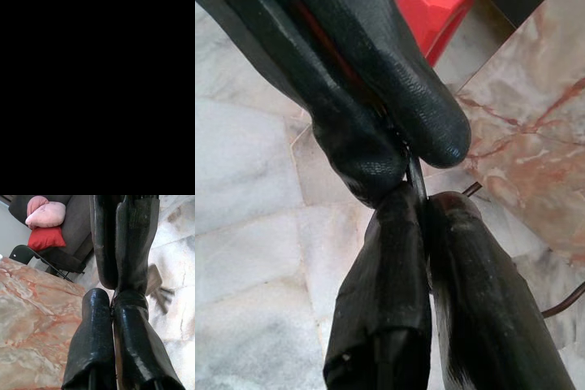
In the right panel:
1. If you measured from the camera, would the point at (569, 24) or the point at (397, 143) be closer?
Between the point at (569, 24) and the point at (397, 143), the one closer to the camera is the point at (397, 143).
2. Which of the two, the point at (573, 54) or the key seen at (417, 174), is further from the camera?
Checking the point at (573, 54) against the key seen at (417, 174), the farther from the camera turns out to be the point at (573, 54).
3. How far is the point at (248, 292) from where the picture was taken? No need to be exact.
Along the camera's viewing axis, the point at (248, 292) is 733 millimeters out.
4. What's the depth of the point at (328, 236) in this frame? No need to be exact.
In this image, the depth of the point at (328, 236) is roughly 843 millimeters.
5. For this image, determine the depth of the point at (488, 130). No need to be exact.
Relative to the camera, the point at (488, 130) sits at a depth of 668 millimeters.
6. Find the distance between the point at (300, 359) and the camera. No need to be exact.
In camera coordinates, the point at (300, 359) has a depth of 719 millimeters.
7. Q: distance between the point at (397, 143) and the key seen at (417, 174)? No need to be exact.
Between the point at (397, 143) and the key seen at (417, 174), the distance is 15 millimeters.
